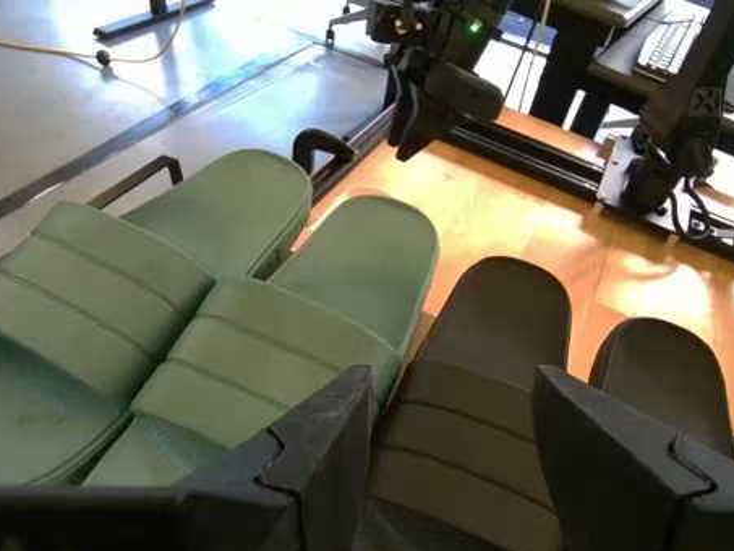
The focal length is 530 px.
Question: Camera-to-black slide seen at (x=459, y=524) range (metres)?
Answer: 0.19 metres.

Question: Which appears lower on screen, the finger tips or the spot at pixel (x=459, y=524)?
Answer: The spot at pixel (x=459, y=524).

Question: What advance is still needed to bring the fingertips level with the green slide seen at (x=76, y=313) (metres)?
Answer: 0.09 metres.

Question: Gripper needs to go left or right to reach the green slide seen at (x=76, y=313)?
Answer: Left.

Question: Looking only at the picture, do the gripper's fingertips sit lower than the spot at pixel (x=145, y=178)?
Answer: Yes.

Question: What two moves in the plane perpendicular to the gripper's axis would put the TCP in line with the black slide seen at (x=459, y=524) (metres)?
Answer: Right 0.01 metres; down 0.09 metres.

